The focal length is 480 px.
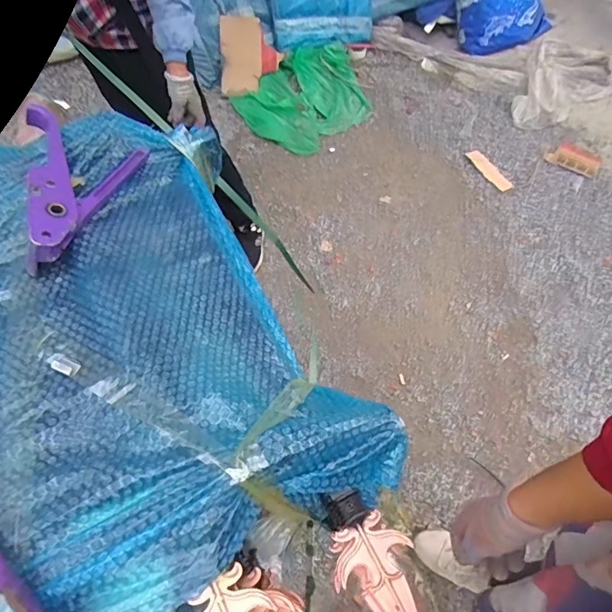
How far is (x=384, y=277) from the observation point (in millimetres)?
1550

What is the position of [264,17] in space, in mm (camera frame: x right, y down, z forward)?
(-161, -1119, 1841)

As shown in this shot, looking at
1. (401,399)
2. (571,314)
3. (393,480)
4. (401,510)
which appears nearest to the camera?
(393,480)

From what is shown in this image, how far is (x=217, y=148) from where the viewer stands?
0.84 m

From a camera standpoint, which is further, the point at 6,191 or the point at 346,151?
the point at 346,151

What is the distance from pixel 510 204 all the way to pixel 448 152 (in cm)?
31.9

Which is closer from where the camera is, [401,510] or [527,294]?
[401,510]

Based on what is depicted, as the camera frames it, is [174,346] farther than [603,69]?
No

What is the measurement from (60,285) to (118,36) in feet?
2.31

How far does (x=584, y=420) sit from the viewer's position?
131.6cm

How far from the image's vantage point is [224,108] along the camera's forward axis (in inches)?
75.06

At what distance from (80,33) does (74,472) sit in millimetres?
961

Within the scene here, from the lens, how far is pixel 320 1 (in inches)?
74.70

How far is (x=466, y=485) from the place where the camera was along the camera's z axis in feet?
4.02

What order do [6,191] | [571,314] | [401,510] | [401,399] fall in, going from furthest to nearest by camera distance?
[571,314]
[401,399]
[401,510]
[6,191]

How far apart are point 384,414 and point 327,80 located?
5.506ft

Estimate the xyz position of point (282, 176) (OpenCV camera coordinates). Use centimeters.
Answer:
(-8.5, -47.1, 172.9)

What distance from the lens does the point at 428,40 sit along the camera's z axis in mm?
2064

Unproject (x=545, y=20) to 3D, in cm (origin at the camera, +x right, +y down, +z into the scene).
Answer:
(107.4, -127.9, 212.7)

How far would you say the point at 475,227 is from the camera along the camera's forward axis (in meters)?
1.69

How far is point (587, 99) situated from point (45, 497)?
2.42m

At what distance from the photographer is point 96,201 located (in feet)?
2.17

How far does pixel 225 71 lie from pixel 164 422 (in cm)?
174.5
